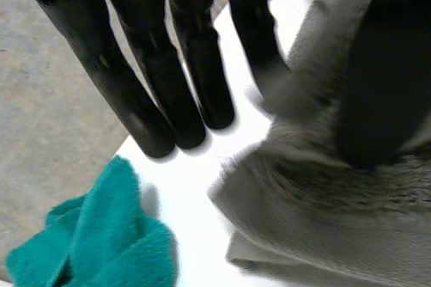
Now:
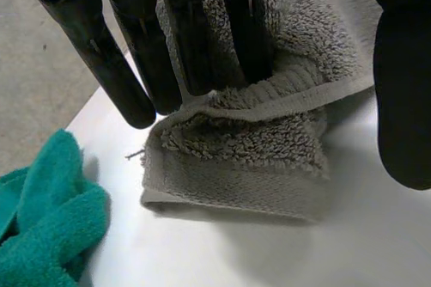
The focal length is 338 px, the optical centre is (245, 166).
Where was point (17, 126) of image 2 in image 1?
[69, 150]
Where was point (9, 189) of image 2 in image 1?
[62, 225]
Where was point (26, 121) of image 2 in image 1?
[78, 144]
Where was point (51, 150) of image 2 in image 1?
[106, 182]
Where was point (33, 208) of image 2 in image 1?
[88, 252]
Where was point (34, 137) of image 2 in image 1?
[86, 160]
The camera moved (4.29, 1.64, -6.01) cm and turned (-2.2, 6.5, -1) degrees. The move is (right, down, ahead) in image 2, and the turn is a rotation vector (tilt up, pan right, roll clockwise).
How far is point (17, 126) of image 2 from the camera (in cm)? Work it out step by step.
Same point in image 1: (69, 150)
Lens distortion: small
Corrected for the turn = (69, 150) rotated by (2.2, -6.5, 1) degrees = (17, 132)
Disparity in y = 132 - 126 = 6 px, too small to triangulate
Depth by eye ~ 60.5 cm
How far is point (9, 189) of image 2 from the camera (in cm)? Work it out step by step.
Same point in image 1: (62, 225)
Lens distortion: small
Corrected for the turn = (62, 225) rotated by (2.2, -6.5, 1) degrees = (9, 212)
Disparity in y = 212 - 189 = 23 px
Pixels from centre = 212 - 166 = 46 px
Depth = (focal length * move down - pixels from centre * move ahead) / disparity = (338 * 1.64 - 46 * (-6.01)) / 23 = (554.32 - (-276.46)) / 23 = 830.78 / 23 = 36.1 cm
